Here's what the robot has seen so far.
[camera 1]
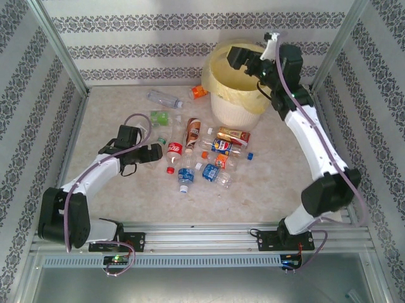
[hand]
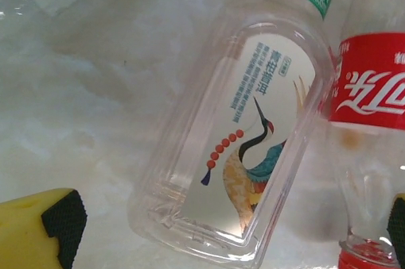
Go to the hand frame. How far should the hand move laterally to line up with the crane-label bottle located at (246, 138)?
Right by 0.004 metres.

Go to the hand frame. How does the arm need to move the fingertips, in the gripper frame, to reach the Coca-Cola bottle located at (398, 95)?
Right by 0.076 metres / up by 0.007 metres / forward by 0.062 metres.

